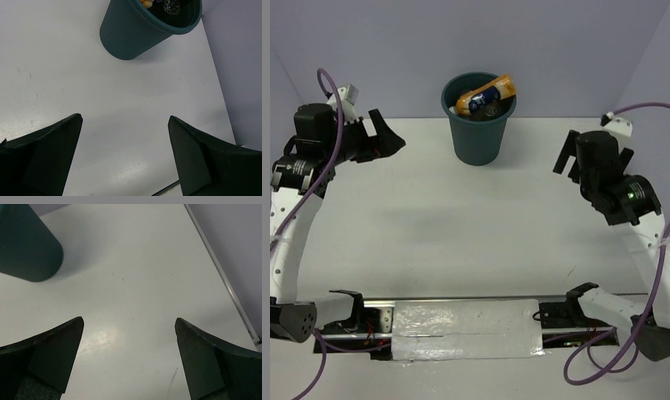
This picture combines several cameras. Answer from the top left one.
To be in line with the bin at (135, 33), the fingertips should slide 14 mm to the right.
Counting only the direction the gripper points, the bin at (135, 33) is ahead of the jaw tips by 287 mm.
